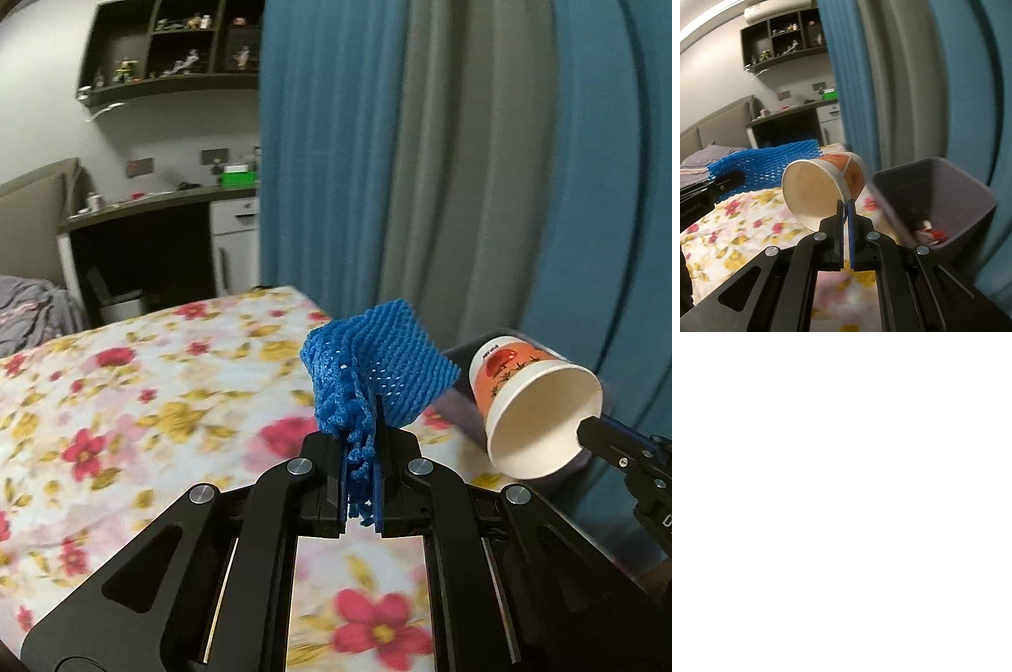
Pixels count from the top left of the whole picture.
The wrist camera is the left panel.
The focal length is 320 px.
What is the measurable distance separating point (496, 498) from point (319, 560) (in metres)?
0.20

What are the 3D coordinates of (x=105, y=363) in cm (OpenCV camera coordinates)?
(-37.4, 4.5, 40.8)

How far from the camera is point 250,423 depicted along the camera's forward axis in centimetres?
33.7

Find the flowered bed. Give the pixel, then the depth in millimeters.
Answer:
[105, 414], 318 millimeters

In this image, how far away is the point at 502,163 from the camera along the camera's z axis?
0.36m

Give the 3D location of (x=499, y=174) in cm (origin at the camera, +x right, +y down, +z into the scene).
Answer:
(23.7, -23.8, 37.3)

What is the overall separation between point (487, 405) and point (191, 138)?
1919 mm

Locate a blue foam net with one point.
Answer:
[375, 370]

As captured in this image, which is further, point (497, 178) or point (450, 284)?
point (450, 284)

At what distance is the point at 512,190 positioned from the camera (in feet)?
1.23

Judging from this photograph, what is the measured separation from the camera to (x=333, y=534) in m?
0.07

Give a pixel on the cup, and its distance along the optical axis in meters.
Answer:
[534, 407], 0.147 meters

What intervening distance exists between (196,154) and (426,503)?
1942 millimetres

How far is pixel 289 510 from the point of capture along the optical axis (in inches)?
2.61

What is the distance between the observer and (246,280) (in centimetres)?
141.0

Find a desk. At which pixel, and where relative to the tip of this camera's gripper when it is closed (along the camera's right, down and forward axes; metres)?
(156, 206), offset (-0.761, -0.557, 0.939)

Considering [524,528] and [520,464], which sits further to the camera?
[520,464]

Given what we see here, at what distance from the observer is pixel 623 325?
30.2 centimetres

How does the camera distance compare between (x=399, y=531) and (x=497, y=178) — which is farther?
(x=497, y=178)

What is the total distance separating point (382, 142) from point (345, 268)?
317mm

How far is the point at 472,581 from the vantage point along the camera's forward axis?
1.67 inches
